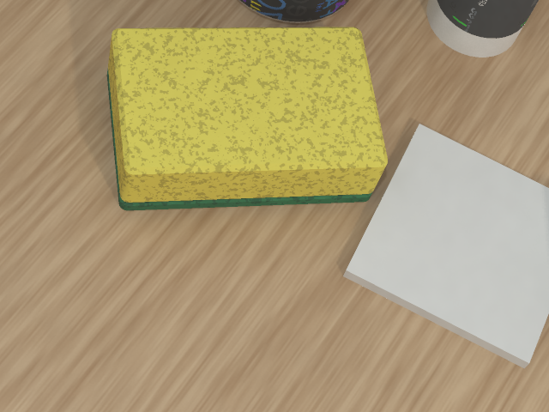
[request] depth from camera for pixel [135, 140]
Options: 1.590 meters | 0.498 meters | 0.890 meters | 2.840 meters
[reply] 0.498 meters
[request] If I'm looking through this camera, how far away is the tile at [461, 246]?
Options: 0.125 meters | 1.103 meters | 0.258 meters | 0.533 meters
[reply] 0.533 meters
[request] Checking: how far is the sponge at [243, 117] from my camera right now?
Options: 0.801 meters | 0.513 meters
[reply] 0.513 meters
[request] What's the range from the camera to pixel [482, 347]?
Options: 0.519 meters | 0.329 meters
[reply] 0.519 meters
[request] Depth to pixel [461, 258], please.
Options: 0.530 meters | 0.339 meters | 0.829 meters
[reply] 0.530 meters
